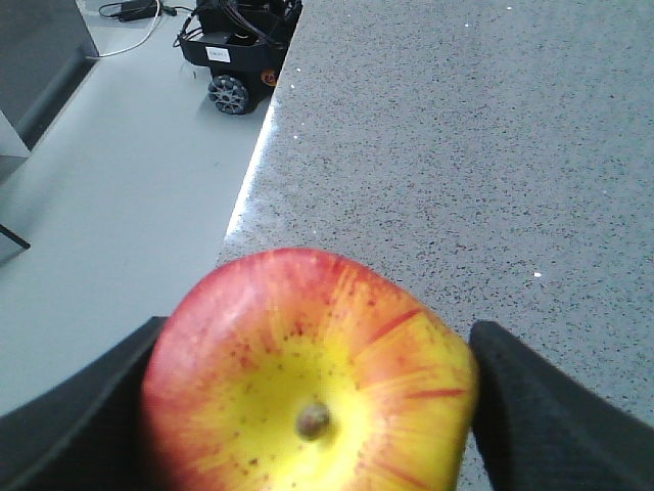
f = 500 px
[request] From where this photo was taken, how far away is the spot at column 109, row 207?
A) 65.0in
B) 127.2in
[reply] A
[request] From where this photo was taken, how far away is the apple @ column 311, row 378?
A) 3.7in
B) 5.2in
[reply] A
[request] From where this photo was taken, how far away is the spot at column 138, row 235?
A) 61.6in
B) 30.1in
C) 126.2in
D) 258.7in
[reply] A
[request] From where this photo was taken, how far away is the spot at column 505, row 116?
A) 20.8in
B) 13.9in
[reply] A
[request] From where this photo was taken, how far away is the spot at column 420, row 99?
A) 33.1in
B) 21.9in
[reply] B
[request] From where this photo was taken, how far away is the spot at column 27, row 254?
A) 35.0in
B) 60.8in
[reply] B
